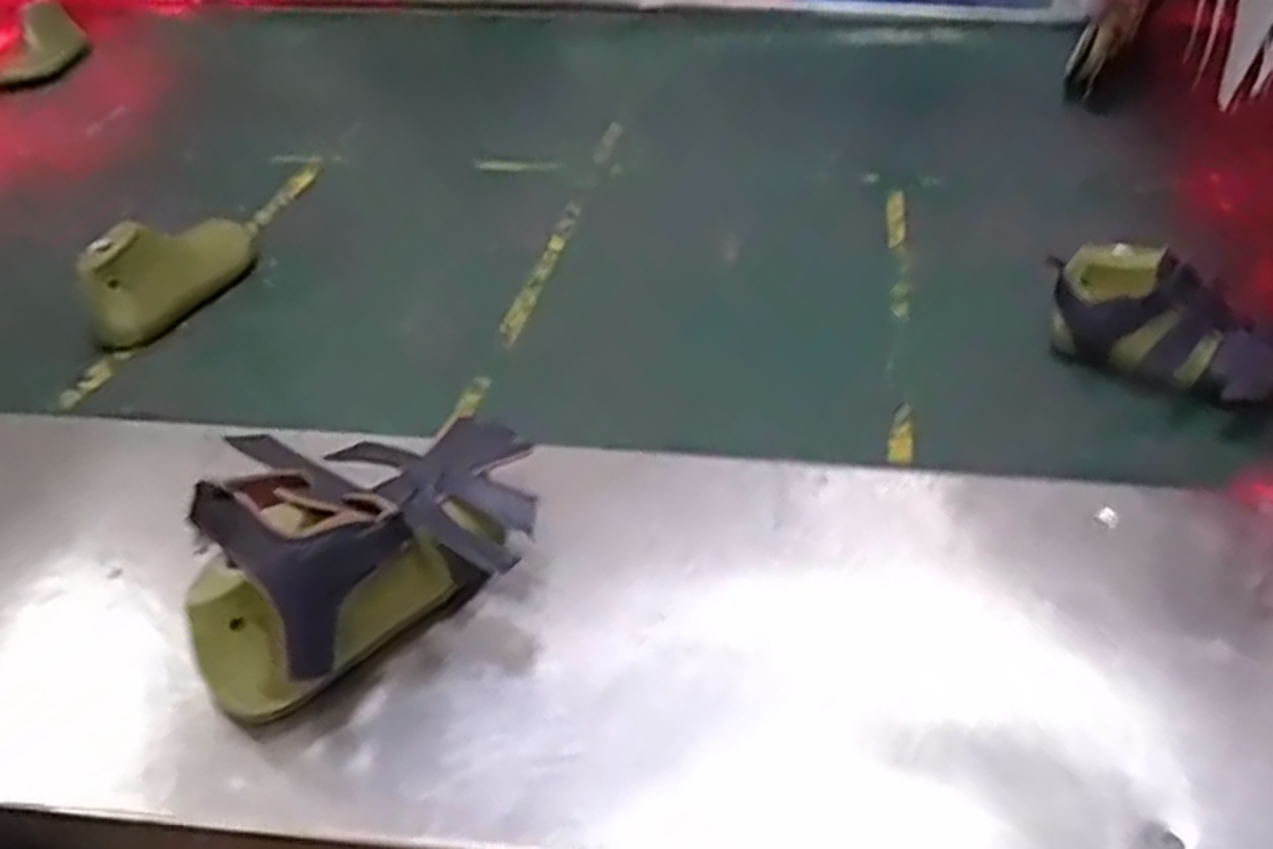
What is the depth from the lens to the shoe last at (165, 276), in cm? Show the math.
Edge pixels: (94, 333), (245, 225)
Real size parallel to the image plane ≈ 13.4 cm
Size in pixels = sqrt((245 - 94)^2 + (333 - 225)^2) = 186 px
Focal length ≈ 1060 px
Distance from the camera = focal length * real size / size in pixels = 1060 * 13.4 / 186 = 76.4 cm
